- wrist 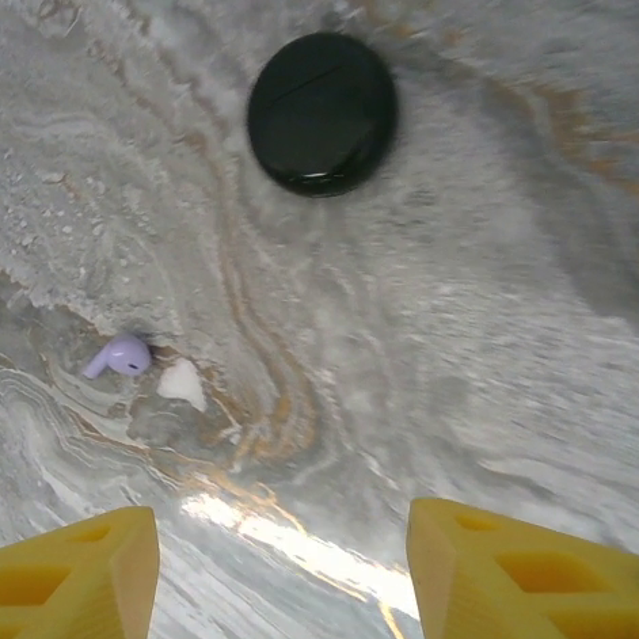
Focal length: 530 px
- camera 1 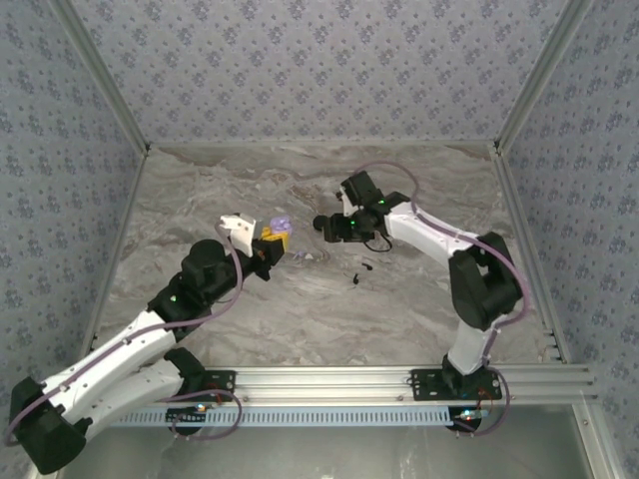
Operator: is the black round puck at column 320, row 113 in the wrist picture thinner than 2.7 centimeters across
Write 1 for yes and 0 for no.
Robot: 0
